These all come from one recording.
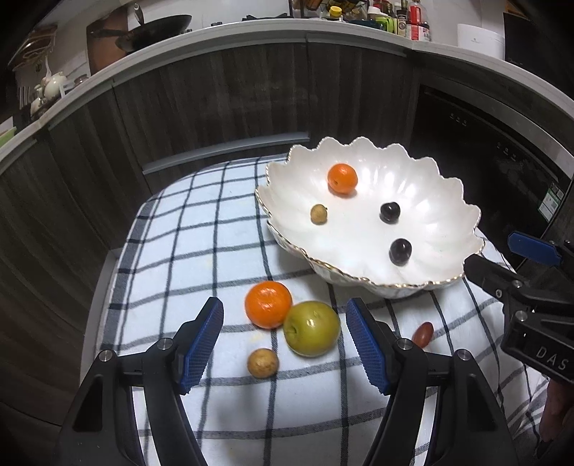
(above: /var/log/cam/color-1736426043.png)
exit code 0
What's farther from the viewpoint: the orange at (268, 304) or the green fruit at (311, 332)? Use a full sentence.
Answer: Between the orange at (268, 304) and the green fruit at (311, 332), the more distant from the lens is the orange.
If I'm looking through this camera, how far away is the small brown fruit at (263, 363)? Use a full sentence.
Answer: The range from the camera to the small brown fruit at (263, 363) is 16.0 cm.
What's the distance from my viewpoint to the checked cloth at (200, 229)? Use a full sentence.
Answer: The distance between the lens and the checked cloth at (200, 229) is 29.7 cm.
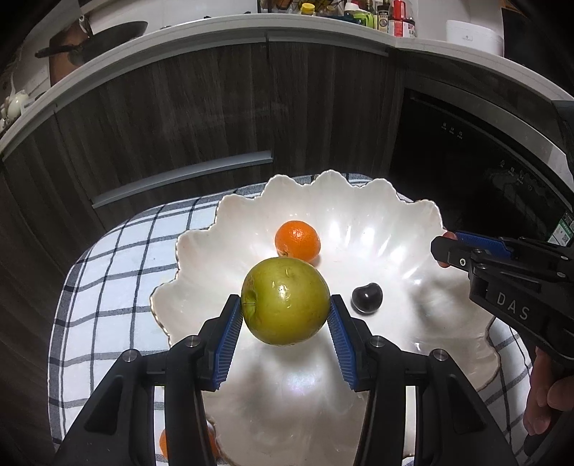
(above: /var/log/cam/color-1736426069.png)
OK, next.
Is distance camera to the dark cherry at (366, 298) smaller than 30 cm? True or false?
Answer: true
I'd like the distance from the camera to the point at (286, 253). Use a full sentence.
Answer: Along the camera's viewing axis, the point at (286, 253) is 21.3 cm out.
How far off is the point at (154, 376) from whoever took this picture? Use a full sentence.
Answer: The camera's distance to the point at (154, 376) comes out to 6.1 cm.
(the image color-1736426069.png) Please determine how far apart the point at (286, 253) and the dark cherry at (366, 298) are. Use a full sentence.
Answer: From the point at (286, 253) to the dark cherry at (366, 298) it is 8.7 cm.
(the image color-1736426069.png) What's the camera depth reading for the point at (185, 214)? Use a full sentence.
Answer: Seen from the camera, the point at (185, 214) lies at a depth of 30.7 cm.
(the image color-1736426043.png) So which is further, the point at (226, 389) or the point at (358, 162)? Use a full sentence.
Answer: In terms of distance to the camera, between the point at (226, 389) and the point at (358, 162) the larger belongs to the point at (358, 162).
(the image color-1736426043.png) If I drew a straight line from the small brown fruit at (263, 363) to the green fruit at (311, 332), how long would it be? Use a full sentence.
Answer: distance from the small brown fruit at (263, 363) to the green fruit at (311, 332) is roughly 4.7 cm
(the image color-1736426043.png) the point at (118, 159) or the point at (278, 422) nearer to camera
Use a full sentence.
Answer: From the camera's viewpoint, the closer of the point at (118, 159) and the point at (278, 422) is the point at (278, 422).
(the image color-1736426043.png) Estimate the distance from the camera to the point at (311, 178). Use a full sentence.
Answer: The range from the camera to the point at (311, 178) is 32.8 cm.
